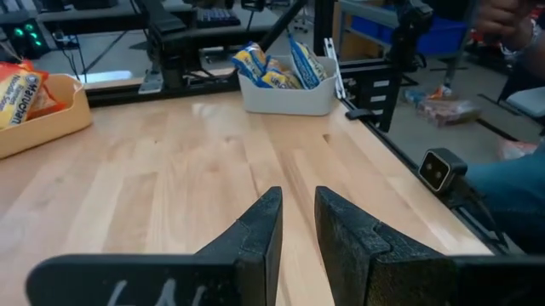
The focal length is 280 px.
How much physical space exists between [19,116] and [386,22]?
2674 mm

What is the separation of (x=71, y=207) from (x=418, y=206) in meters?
0.46

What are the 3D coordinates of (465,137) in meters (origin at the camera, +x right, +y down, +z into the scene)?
(1.359, -0.131, 1.949)

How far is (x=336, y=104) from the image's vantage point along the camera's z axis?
0.60 m

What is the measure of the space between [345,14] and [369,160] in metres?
3.02

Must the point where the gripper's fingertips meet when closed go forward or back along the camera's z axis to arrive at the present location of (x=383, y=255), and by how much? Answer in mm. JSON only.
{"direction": "back", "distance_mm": 52}

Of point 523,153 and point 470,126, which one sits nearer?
point 523,153

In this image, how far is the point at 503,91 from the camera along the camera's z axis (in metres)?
2.53

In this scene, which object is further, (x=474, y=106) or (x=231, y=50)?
(x=474, y=106)

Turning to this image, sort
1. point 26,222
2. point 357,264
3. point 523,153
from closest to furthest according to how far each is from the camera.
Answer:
point 357,264, point 26,222, point 523,153

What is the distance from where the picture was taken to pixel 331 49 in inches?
25.44

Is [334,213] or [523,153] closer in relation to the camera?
[334,213]

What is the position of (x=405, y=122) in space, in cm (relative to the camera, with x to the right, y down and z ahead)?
(102.2, -25.7, 214.5)

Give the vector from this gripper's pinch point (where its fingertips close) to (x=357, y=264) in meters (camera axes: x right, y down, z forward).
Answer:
(0.010, 0.007, -0.044)

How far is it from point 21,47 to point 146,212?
505.1cm

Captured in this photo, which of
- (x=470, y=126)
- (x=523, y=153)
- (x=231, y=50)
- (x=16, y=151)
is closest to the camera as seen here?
(x=16, y=151)

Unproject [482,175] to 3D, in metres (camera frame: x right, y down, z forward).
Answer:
(0.478, 0.046, 0.629)

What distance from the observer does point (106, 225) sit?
1.111 feet

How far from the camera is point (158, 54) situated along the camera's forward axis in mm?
604

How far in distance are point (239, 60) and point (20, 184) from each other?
403 mm

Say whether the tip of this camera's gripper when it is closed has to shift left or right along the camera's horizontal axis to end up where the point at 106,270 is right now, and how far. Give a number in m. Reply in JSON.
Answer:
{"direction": "left", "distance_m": 0.031}

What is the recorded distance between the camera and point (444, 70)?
3.05 m

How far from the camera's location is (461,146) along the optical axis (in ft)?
6.10

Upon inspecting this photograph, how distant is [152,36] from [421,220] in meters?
0.61

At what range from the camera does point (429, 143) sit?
6.219 feet

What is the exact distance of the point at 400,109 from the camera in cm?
234.4

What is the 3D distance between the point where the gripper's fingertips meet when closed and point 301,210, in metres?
0.25
